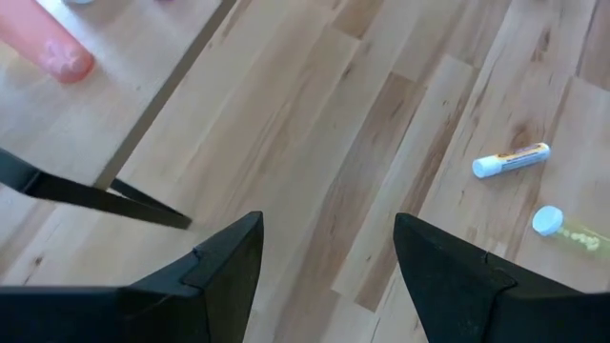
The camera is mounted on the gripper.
After rotating the image 180 degrees, is the white bottle at (498, 163) on the left or right of the pink bottle at (32, 32)? Return JSON.

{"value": "left"}

As a shutter curtain closes across the frame starting from the left, which is hidden last, the white bottle at (498, 163) or the pink bottle at (32, 32)? Return JSON.

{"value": "the white bottle"}

If a horizontal line sweeps up the photo from its bottom edge, which would it touch first, the white bottle at (498, 163) or the pink bottle at (32, 32)? Return JSON.

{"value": "the white bottle"}

